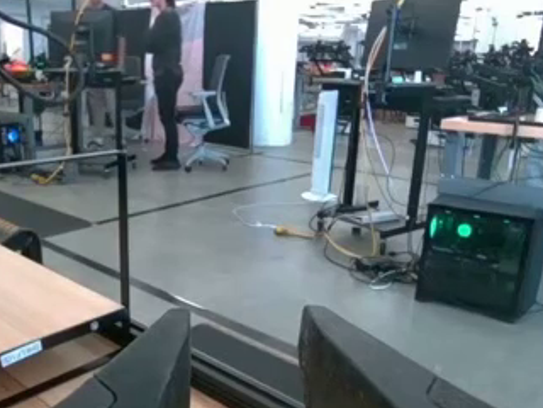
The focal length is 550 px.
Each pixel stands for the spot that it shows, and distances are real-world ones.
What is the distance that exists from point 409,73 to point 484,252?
1.048 meters

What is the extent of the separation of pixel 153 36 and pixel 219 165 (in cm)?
151.2

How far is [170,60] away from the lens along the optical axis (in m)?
4.410

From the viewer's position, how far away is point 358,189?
4.027 meters

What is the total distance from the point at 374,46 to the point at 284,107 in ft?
8.002

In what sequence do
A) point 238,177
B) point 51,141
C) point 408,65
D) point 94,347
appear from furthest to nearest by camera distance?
1. point 238,177
2. point 51,141
3. point 408,65
4. point 94,347

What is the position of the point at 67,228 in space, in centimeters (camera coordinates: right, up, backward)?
(-127.5, -15.1, -329.9)

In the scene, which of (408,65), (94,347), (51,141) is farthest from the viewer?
(51,141)

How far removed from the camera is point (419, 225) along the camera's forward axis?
340.2 centimetres

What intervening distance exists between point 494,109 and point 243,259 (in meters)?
1.479

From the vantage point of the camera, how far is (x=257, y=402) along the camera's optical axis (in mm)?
399

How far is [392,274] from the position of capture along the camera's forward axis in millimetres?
3080

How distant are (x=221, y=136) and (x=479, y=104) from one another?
2975 mm

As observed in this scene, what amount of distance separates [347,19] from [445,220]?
3.316 meters

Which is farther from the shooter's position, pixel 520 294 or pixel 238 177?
pixel 238 177

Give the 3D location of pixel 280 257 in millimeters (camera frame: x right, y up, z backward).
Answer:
(43, -315, -3257)

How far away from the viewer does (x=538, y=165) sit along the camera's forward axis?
11.680ft

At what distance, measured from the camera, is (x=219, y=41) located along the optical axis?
5.340 metres

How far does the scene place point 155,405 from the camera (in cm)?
6.4

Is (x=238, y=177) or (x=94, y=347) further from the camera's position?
(x=238, y=177)

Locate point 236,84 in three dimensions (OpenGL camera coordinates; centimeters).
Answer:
(-35.6, 114.5, -540.1)

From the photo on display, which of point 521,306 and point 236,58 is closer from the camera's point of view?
point 521,306

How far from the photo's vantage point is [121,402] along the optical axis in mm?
64
